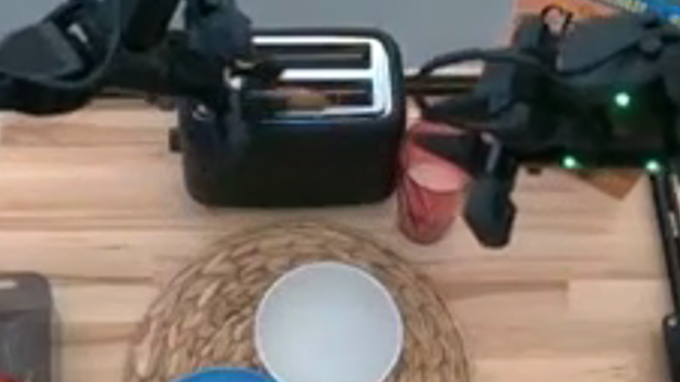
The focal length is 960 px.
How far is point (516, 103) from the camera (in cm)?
65.1
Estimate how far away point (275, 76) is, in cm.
98.4
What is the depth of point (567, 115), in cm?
68.2
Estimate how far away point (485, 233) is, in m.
0.693
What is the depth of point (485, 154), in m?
0.716
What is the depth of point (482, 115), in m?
0.764
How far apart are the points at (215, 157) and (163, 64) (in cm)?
9.7
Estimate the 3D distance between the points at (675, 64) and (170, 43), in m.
0.461
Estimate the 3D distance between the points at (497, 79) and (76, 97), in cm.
36.4
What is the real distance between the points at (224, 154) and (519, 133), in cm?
31.8
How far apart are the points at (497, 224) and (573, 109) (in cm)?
9.7
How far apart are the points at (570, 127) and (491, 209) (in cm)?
7.9
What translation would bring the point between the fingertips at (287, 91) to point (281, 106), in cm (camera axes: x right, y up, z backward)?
-0.6, -1.9, 2.5
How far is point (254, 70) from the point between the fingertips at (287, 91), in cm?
4.0
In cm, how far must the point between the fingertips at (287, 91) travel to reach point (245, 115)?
10.1
